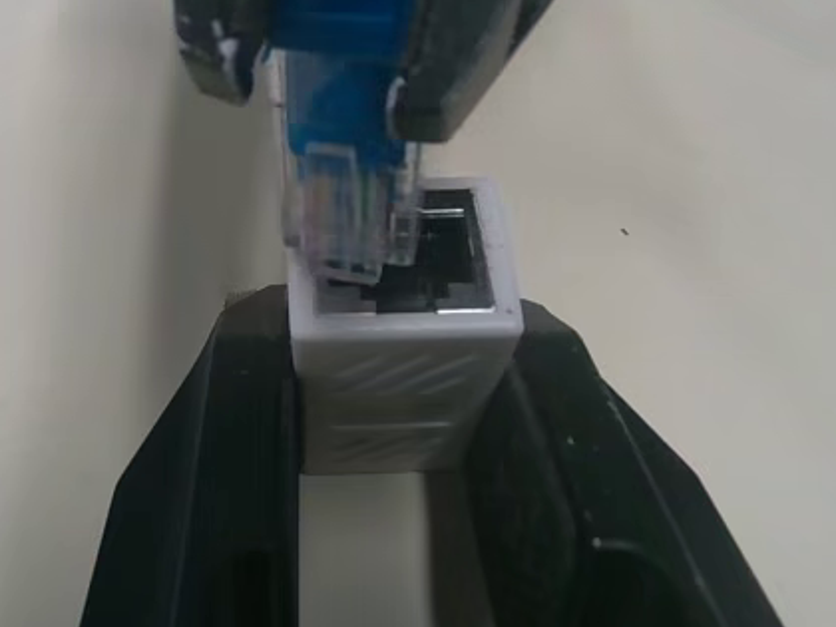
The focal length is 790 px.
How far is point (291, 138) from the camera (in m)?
0.062
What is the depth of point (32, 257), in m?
0.119
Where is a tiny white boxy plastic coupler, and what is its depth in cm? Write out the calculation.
Location: (397, 357)
Edges: (292, 337), (522, 315)
Apparent size = √((522 − 292)² + (337 − 315)²) = 231 px
Real size ≈ 2.1 cm
Depth = focal length × real size ÷ apparent size = 790 × 2.1 ÷ 231 = 7.2 cm
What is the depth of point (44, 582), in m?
0.091
